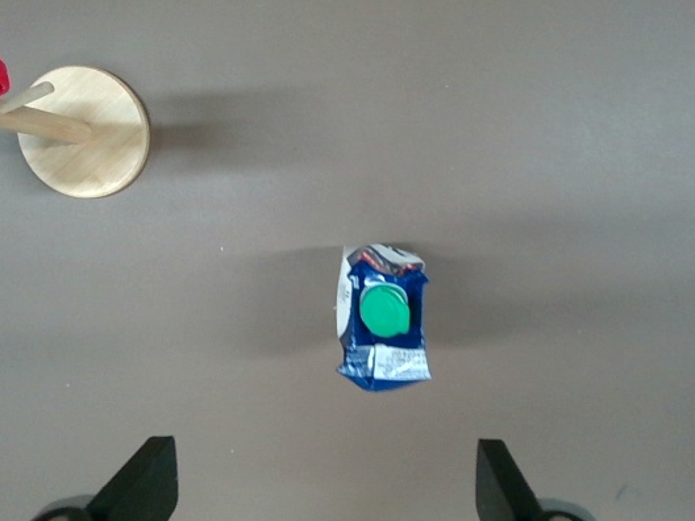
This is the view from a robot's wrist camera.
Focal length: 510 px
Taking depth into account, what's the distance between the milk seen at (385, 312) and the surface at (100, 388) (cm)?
38.5
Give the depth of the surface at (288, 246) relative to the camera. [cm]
52.6
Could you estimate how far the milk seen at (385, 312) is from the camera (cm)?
32.3
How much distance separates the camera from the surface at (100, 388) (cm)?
55.2
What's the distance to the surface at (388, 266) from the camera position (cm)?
36.9
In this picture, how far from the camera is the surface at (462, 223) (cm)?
51.9
